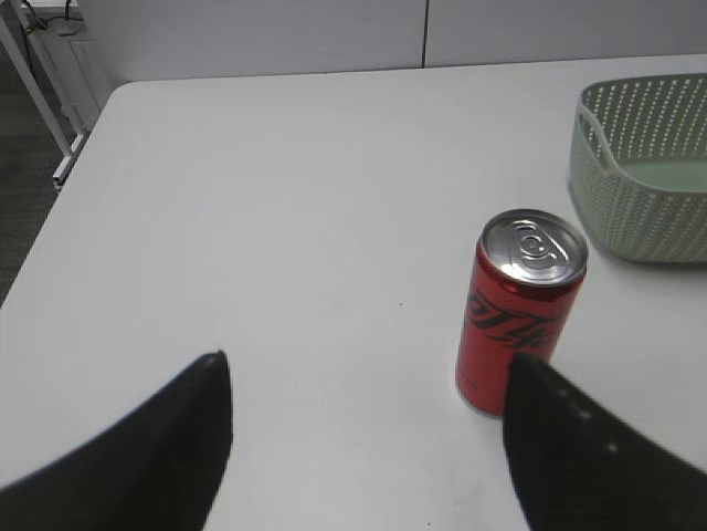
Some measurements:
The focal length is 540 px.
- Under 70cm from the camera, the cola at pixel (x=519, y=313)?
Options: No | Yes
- Yes
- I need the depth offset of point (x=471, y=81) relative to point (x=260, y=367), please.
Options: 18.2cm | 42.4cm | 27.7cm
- 27.7cm
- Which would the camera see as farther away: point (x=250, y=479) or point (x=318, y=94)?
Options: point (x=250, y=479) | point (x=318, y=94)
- point (x=318, y=94)
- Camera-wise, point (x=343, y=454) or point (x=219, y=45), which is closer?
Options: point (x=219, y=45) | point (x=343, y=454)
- point (x=343, y=454)
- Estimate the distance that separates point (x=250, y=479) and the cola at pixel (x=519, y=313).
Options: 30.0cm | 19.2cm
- 19.2cm
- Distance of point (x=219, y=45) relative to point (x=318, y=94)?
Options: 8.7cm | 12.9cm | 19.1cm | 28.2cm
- 12.9cm
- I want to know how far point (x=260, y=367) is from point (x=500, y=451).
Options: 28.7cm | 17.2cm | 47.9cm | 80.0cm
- 17.2cm
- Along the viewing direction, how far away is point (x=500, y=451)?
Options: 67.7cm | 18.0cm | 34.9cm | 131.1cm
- 34.9cm
